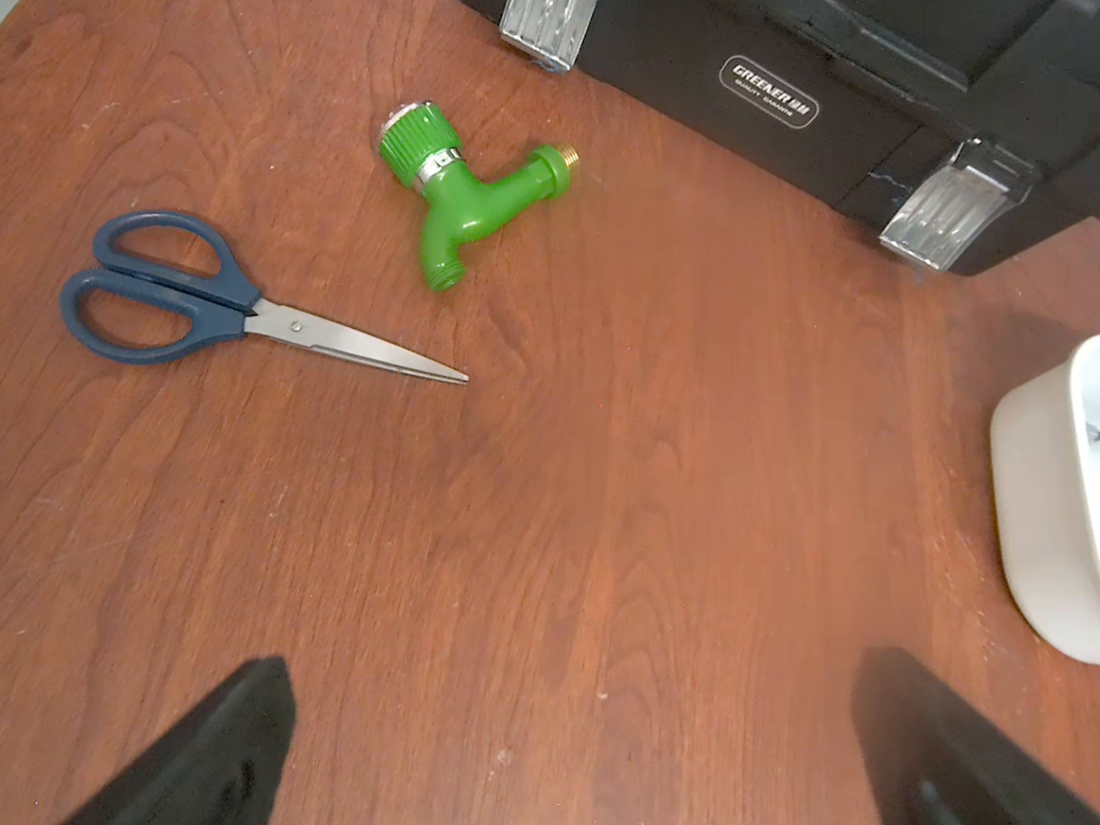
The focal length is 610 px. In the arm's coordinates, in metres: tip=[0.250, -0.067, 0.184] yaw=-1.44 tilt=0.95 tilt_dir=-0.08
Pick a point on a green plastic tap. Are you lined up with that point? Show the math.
Green plastic tap: at (476, 206)
Going straight down, the gripper lands at: (460, 656)
Error right in the picture ≈ -0.011 m, after correcting for the viewing angle (in raw pixels, the point is right of the landing spot)
Error up in the picture ≈ 0.188 m
Picture right, in the arm's axes = (cos(yaw), sin(yaw)) = (cos(-1.44), sin(-1.44)) = (0.130, -0.991)
Picture up, in the arm's axes = (-sin(yaw), cos(yaw)) = (0.991, 0.130)
Move = error right * picture right + error up * picture up = -0.011 * (0.130, -0.991) + 0.188 * (0.991, 0.130) = (0.185, 0.035) m
Goal = tip + move = (0.250, -0.067) + (0.185, 0.035) = (0.435, -0.032) m
Distance to move = sqrt(0.185^2 + 0.035^2) = 0.188 m
Lined up (within 0.02 m)? 0.188 >= 0.02, so no
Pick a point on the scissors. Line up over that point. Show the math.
Scissors: at (223, 303)
Going straight down, the gripper lands at: (460, 656)
Error right in the picture ≈ -0.115 m
Error up in the picture ≈ 0.131 m
Picture right, in the arm's axes = (cos(yaw), sin(yaw)) = (cos(-1.44), sin(-1.44)) = (0.130, -0.991)
Picture up, in the arm's axes = (-sin(yaw), cos(yaw)) = (0.991, 0.130)
Move = error right * picture right + error up * picture up = -0.115 * (0.130, -0.991) + 0.131 * (0.991, 0.130) = (0.115, 0.131) m
Goal = tip + move = (0.250, -0.067) + (0.115, 0.131) = (0.365, 0.064) m
Distance to move = sqrt(0.115^2 + 0.131^2) = 0.174 m
Already lined up (within 0.02 m)? 0.174 >= 0.02, so no
